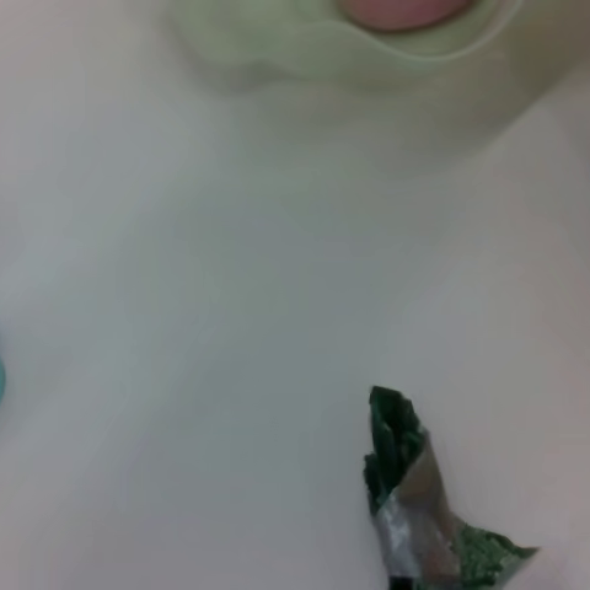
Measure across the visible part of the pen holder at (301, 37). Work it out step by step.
Real size ≈ 12.5 cm
Opposite edges: (188, 43), (488, 43)
Size in pixels = 488 − 188 = 300 px
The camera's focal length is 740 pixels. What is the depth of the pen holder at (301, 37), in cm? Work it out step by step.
Distance = focal length × real size ÷ size in pixels = 740 × 12.5 ÷ 300 = 30.8 cm
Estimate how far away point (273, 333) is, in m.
0.25
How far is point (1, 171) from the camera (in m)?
0.32
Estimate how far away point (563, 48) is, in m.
0.28
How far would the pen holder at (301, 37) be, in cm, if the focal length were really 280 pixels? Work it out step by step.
Distance = focal length × real size ÷ size in pixels = 280 × 12.5 ÷ 300 = 11.7 cm
